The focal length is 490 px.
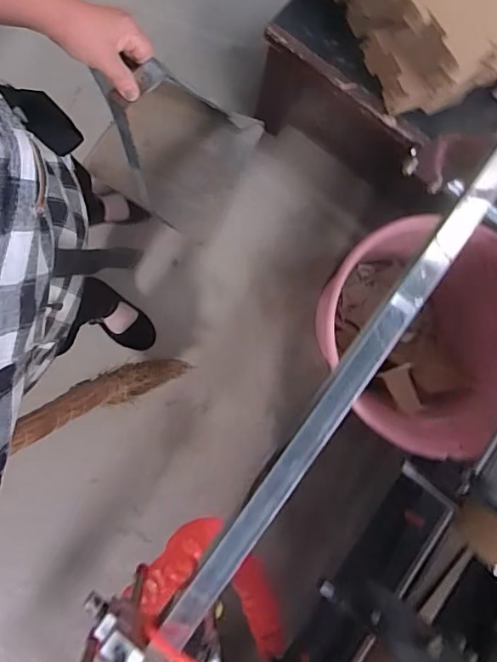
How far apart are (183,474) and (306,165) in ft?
2.635

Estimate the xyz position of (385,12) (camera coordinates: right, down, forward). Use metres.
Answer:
(0.225, -0.523, 0.705)

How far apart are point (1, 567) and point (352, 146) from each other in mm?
1230

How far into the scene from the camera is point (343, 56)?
807 mm

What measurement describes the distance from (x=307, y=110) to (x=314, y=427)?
0.863 meters

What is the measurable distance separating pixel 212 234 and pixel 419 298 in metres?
0.456

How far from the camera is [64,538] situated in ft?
3.979

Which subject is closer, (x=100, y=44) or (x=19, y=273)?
(x=19, y=273)

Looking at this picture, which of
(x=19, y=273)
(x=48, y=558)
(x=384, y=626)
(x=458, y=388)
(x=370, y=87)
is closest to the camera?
(x=19, y=273)

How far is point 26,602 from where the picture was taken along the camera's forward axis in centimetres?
116.6

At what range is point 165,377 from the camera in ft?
3.676

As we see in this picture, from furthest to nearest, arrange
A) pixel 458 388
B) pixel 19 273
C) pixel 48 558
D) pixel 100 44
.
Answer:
pixel 48 558, pixel 458 388, pixel 100 44, pixel 19 273

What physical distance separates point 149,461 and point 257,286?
47.8 cm

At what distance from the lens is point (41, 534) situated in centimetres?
121.0

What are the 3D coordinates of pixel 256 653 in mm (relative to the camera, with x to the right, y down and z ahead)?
(7, 547, 1074)

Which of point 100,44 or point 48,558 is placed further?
point 48,558

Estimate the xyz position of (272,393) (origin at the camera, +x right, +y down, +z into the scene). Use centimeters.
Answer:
(5.0, 11.8, 123.0)

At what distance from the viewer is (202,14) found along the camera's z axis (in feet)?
4.234

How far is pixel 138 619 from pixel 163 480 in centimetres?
67.3

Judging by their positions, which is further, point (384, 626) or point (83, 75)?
point (83, 75)

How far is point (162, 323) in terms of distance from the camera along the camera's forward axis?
123.2 centimetres

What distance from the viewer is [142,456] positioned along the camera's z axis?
1.242 metres

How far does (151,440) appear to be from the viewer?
4.079ft
